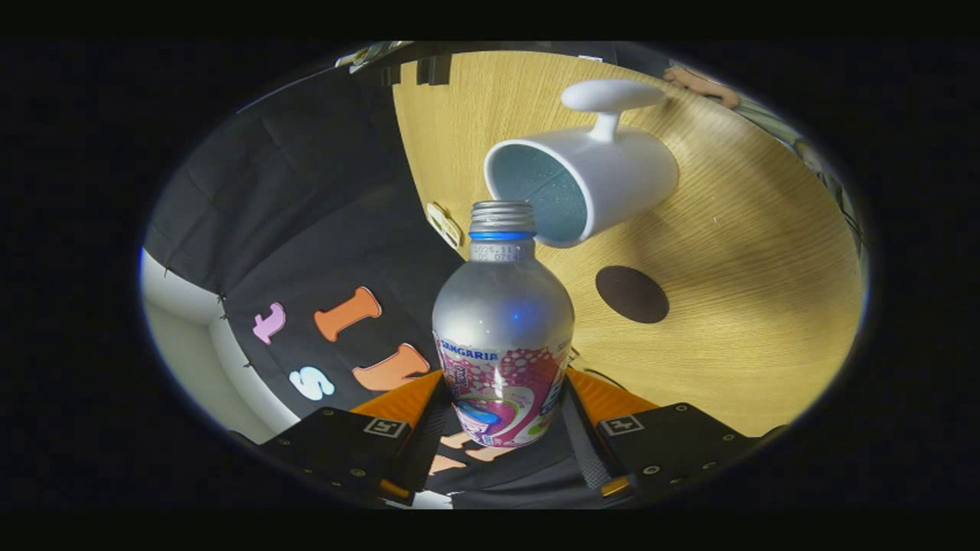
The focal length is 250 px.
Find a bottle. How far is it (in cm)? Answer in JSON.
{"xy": [501, 311], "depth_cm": 8.9}
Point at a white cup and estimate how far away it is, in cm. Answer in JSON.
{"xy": [593, 173], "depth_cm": 7.6}
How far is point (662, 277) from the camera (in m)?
0.16
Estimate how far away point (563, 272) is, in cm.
26.9
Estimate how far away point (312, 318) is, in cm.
55.3
